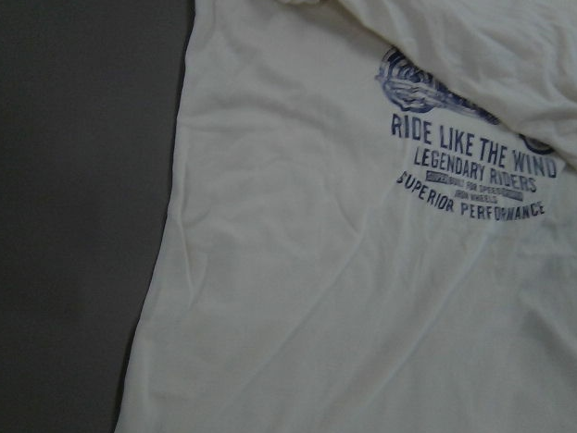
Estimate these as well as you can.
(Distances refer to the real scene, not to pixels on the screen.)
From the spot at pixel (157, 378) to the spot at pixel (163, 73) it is 17.8 cm.
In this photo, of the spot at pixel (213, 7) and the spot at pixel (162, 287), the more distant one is the spot at pixel (213, 7).
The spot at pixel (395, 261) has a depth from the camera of 31.4 cm.
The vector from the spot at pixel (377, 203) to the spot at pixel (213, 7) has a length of 17.7 cm.
